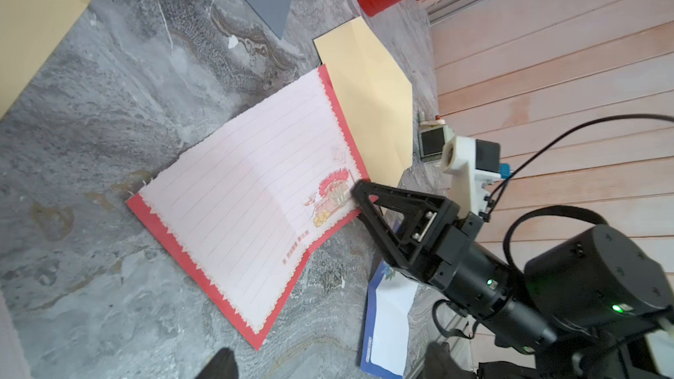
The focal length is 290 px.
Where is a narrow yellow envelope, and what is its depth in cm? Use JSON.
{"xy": [371, 84], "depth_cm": 39.9}
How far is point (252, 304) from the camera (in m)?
0.199
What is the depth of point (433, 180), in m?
0.596
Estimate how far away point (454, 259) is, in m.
0.228
